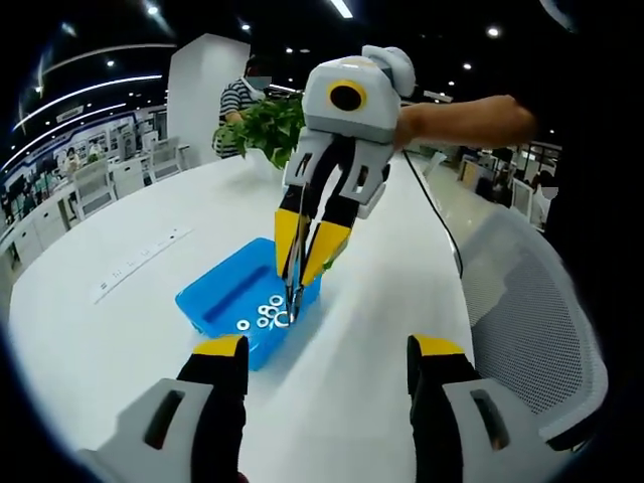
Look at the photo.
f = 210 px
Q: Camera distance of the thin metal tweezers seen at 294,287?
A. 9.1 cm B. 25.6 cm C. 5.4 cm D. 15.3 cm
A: D
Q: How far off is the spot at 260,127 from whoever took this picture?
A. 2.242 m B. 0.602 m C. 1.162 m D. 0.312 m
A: B
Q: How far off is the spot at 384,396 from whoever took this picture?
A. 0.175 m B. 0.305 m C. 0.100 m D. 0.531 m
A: A
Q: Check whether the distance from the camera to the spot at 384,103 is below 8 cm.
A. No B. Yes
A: A
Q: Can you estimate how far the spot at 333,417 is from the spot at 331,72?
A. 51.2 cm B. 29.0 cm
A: B
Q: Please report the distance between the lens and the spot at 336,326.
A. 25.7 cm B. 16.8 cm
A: A
